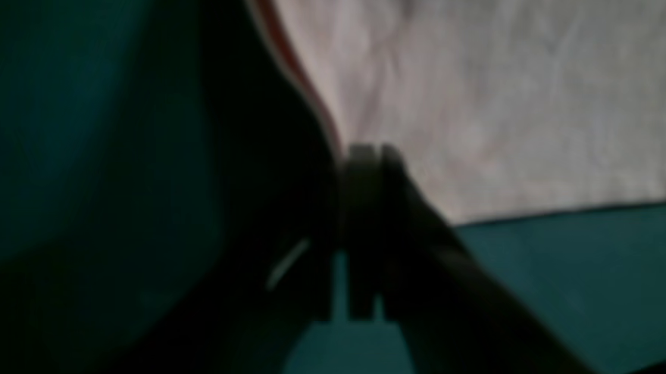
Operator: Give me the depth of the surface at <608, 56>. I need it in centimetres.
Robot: 16.0 cm from the camera.
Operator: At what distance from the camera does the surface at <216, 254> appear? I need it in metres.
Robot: 0.109 m.
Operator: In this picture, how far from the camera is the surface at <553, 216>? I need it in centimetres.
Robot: About 15.6 cm from the camera.
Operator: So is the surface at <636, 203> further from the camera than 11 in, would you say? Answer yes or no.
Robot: no
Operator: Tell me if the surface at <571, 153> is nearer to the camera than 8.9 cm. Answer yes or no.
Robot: no
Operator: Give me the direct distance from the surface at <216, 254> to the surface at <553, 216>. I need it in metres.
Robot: roughly 0.127 m
